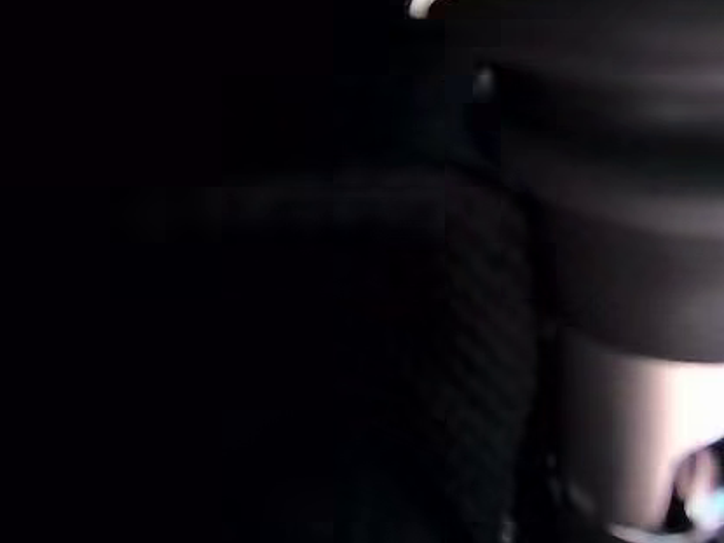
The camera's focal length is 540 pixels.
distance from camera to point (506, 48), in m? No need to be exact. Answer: Maybe 0.09 meters.
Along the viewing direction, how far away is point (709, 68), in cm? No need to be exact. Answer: 10 centimeters.
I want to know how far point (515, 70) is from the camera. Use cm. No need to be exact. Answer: I'd say 9 centimeters.
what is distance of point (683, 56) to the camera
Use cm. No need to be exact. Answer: Maybe 10 centimeters.
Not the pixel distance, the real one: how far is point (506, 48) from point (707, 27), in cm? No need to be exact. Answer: Close to 3 centimeters.
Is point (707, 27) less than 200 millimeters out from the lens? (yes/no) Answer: Yes.
